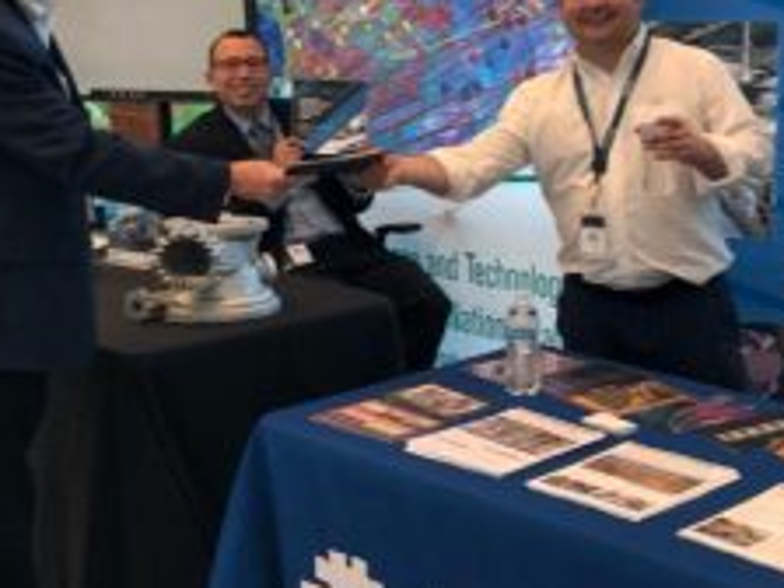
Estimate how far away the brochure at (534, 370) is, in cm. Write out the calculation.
Endpoints: (470, 359), (574, 380)
Actual span ≈ 19.0 cm
Apparent span = √((574 - 470)² + (380 - 359)²) = 106 px
Focal length ≈ 1430 px
Distance = focal length · actual span / apparent span = 1430 · 19.0 / 106 = 256.3 cm
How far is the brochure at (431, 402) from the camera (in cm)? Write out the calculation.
Endpoints: (388, 396), (486, 404)
Actual span ≈ 16.0 cm
Apparent span = √((486 - 388)² + (404 - 396)²) = 98 px
Distance = focal length · actual span / apparent span = 1430 · 16.0 / 98 = 233.5 cm
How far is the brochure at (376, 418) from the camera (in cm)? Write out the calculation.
Endpoints: (313, 416), (440, 426)
Actual span ≈ 20.0 cm
Apparent span = √((440 - 313)² + (426 - 416)²) = 127 px
Distance = focal length · actual span / apparent span = 1430 · 20.0 / 127 = 225.2 cm
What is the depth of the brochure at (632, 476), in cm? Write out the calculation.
Endpoints: (526, 484), (738, 473)
Actual span ≈ 29.2 cm
Apparent span = √((738 - 526)² + (484 - 473)²) = 212 px
Distance = focal length · actual span / apparent span = 1430 · 29.2 / 212 = 197.0 cm
